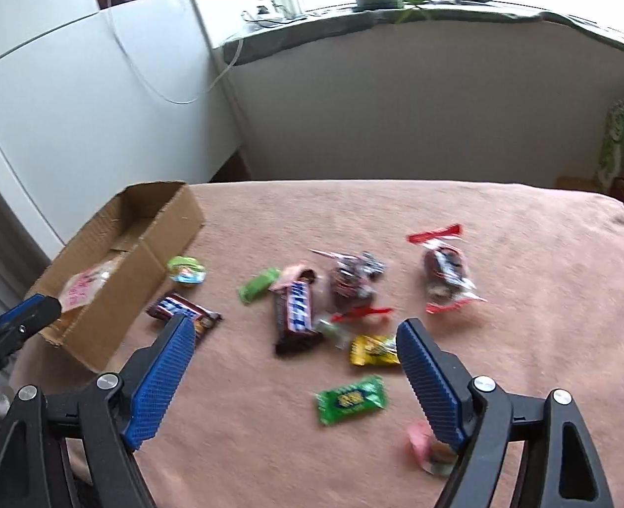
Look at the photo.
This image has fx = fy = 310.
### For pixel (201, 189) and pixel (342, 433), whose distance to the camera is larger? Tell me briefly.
Pixel (201, 189) is the farther one.

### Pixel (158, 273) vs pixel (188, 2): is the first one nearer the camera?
Yes.

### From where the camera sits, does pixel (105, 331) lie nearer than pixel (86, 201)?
Yes.

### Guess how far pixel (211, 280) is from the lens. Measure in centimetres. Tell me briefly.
About 31.2 centimeters from the camera.

